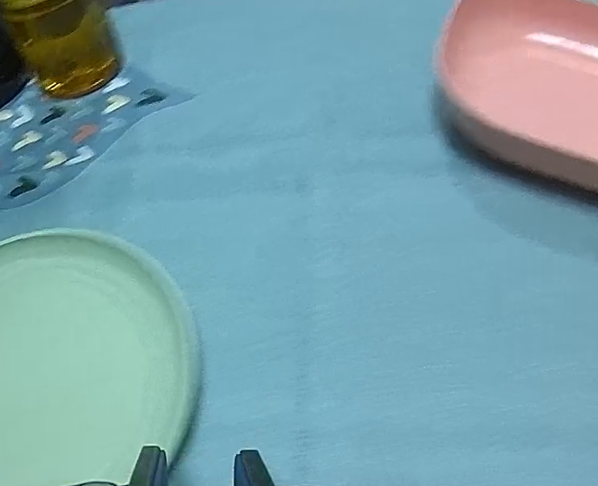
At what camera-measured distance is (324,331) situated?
21.0 cm

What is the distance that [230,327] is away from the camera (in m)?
0.214

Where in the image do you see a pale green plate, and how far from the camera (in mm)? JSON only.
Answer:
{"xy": [30, 379], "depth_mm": 202}

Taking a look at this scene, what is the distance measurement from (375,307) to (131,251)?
0.094 m

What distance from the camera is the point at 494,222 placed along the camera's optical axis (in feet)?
0.769

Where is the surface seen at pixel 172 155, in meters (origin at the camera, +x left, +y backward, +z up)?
(0.058, -0.274, 0.041)

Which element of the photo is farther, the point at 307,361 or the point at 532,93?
the point at 532,93

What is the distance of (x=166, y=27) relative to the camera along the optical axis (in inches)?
13.68

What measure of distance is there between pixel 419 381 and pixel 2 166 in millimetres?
232

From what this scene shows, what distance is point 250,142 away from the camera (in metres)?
0.273

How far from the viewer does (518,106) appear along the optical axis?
0.273 meters

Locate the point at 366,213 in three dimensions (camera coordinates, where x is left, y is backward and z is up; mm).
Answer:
(-27, -242, 12)

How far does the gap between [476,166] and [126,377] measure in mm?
168

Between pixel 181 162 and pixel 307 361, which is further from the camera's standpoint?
pixel 181 162

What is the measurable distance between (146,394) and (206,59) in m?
0.198

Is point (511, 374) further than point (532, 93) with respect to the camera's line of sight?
No

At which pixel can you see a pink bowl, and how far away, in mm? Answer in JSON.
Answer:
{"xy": [571, 80], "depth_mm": 282}

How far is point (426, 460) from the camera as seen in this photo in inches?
7.01

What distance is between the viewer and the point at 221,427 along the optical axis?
19.0cm
